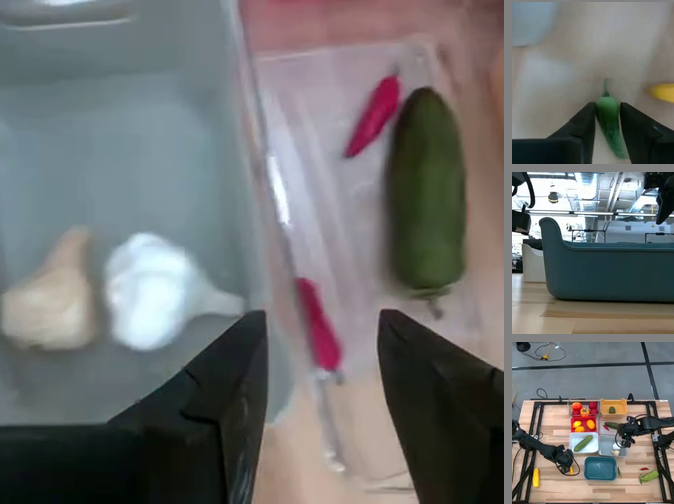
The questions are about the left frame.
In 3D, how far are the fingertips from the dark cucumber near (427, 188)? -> It's 0.173 metres.
